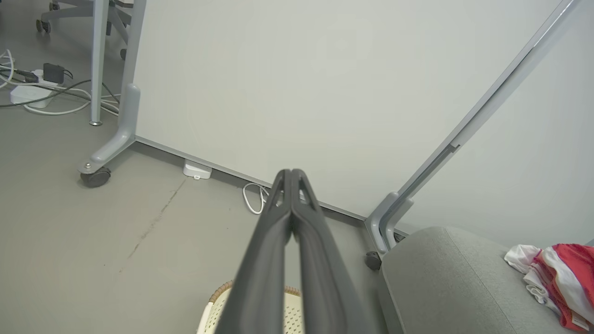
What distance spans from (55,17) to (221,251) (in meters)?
1.81

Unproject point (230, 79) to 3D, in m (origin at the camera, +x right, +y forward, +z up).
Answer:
(-0.190, 0.645, 0.234)

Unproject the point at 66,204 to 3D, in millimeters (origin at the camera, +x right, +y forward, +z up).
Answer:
(-577, 537, -108)

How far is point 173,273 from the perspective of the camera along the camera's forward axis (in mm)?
530

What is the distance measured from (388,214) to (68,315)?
0.99m

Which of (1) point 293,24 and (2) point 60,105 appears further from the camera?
(2) point 60,105

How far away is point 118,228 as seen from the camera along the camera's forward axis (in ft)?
1.81

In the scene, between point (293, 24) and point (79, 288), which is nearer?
point (79, 288)

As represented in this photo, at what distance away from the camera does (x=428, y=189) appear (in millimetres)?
881

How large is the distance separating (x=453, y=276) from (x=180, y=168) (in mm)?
866

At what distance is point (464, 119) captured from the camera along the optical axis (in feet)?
2.38

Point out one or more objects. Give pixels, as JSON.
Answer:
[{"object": "clothing", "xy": [554, 279]}]

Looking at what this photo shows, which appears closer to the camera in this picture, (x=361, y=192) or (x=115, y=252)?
(x=115, y=252)

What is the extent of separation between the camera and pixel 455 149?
0.78 m

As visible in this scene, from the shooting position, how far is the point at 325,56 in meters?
0.62

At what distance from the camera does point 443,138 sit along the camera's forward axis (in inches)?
29.96

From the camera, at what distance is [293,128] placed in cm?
73.0

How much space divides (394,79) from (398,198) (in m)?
0.47
